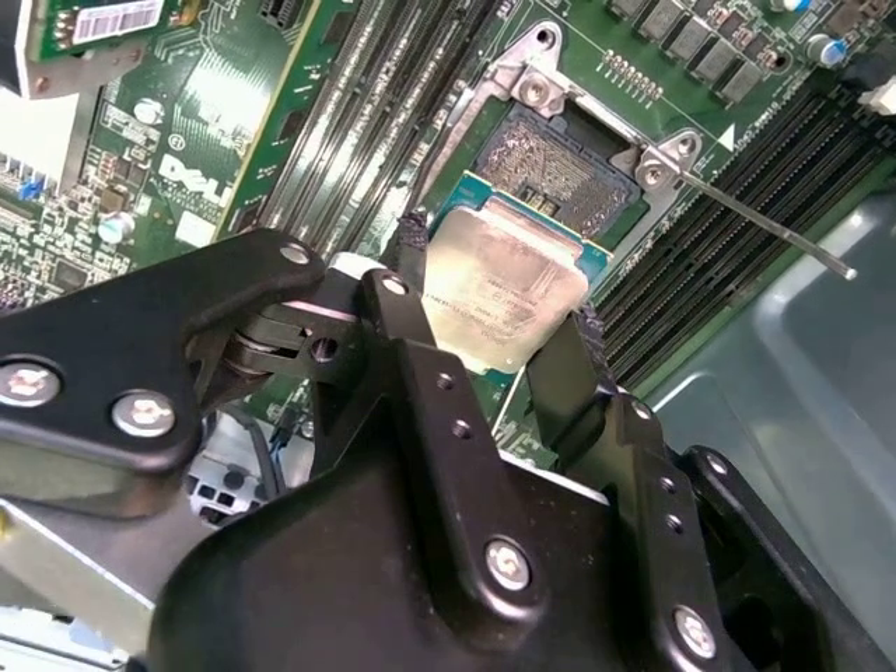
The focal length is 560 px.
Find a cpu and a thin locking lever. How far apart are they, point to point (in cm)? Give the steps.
Cpu: pixel (507, 273), depth ~ 14.1 cm
Thin locking lever: pixel (763, 223), depth ~ 13.7 cm
Gap in the image plane ~ 6.5 cm
Depth gap = 14.1 - 13.7 = 0.4 cm
Total distance = sqrt(gap in the image plane**2 + depth gap**2) = sqrt(6.5**2 + 0.4**2) = 6.5 cm
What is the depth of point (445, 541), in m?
0.062
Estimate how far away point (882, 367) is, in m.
0.156
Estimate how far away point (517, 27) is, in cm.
15.7
